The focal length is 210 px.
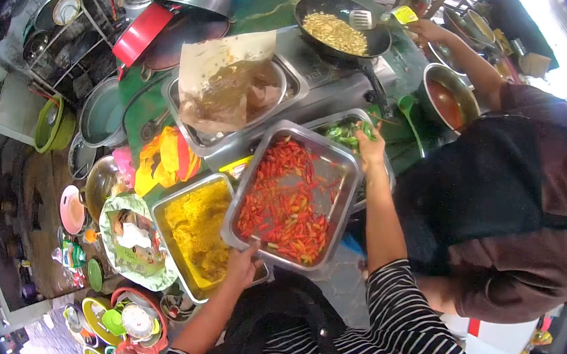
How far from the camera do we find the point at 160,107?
1.985ft

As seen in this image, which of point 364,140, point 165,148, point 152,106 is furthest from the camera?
point 152,106

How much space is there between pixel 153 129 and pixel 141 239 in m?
0.418

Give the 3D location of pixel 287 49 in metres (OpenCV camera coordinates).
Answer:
(0.012, -0.421, 0.616)

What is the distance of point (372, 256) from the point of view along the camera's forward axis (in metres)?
0.378

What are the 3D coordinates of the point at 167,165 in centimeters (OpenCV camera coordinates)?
(-32.1, -3.1, 53.2)

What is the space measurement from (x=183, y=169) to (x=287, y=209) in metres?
0.323

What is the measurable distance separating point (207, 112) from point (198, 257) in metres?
0.411

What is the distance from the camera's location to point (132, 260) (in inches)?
26.56

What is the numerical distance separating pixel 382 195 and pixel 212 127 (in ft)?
1.181

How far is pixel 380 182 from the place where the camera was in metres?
0.400

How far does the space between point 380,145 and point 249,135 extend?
33.2 cm

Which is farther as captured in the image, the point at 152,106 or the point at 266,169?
the point at 152,106

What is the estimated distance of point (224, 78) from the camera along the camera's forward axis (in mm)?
509

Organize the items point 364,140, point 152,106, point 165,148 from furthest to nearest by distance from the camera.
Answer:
point 152,106
point 165,148
point 364,140

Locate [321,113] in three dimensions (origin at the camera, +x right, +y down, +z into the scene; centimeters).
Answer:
(11.0, -18.4, 59.9)

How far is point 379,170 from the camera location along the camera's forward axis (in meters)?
0.408

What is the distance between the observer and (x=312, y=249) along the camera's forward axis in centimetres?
51.5

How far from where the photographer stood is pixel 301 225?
52.9cm

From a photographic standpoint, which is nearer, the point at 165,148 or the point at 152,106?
the point at 165,148

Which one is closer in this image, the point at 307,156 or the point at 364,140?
the point at 364,140

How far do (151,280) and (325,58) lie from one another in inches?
38.86

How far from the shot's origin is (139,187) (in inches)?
23.20
